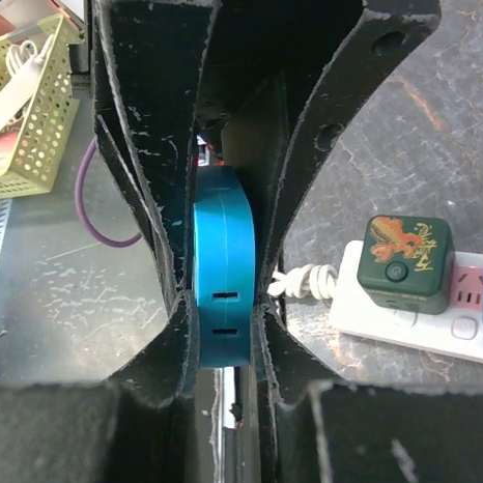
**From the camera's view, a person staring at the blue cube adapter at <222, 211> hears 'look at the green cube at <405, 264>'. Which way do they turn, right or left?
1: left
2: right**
2

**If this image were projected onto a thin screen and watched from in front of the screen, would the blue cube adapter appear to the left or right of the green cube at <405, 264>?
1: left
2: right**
1

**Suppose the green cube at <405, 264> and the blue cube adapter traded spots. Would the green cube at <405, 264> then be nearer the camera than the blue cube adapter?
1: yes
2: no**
1

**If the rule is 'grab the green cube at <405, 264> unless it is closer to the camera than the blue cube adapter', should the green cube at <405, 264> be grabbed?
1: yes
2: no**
1

